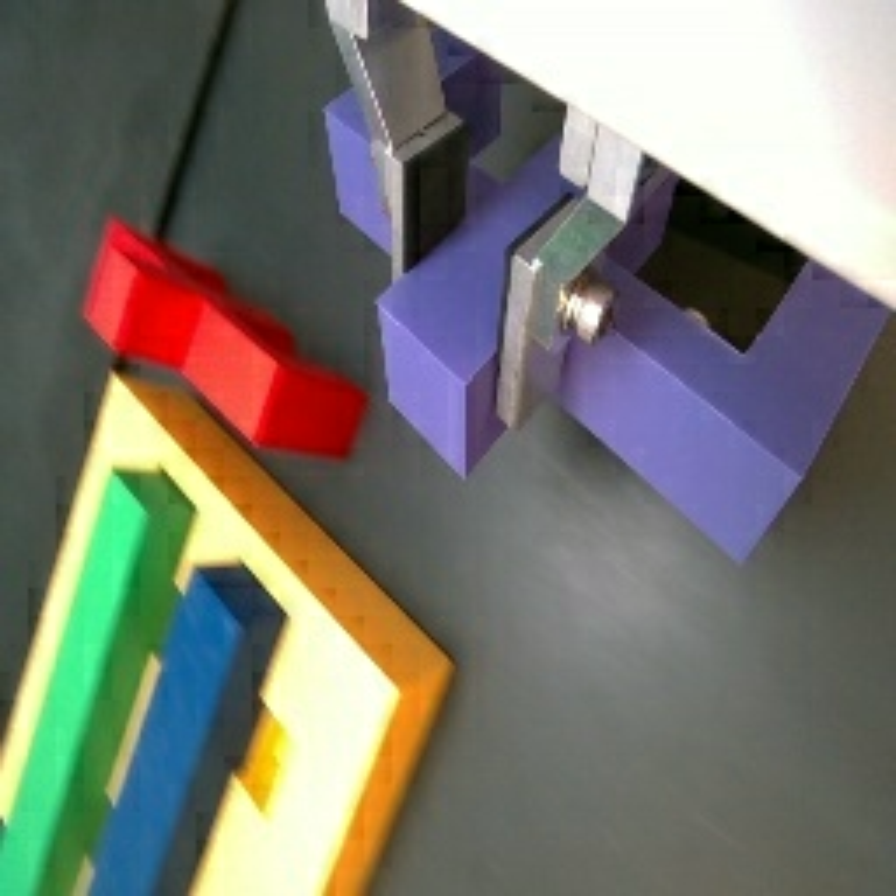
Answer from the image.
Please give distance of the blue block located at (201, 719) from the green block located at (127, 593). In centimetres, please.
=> 6.9 cm
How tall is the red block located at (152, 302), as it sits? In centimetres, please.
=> 10.1 cm
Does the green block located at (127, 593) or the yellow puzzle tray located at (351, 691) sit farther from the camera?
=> the green block
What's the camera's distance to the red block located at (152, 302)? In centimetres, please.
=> 25.3 cm
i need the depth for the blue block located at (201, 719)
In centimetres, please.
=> 23.4 cm
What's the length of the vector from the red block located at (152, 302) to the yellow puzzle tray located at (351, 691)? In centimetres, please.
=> 16.1 cm
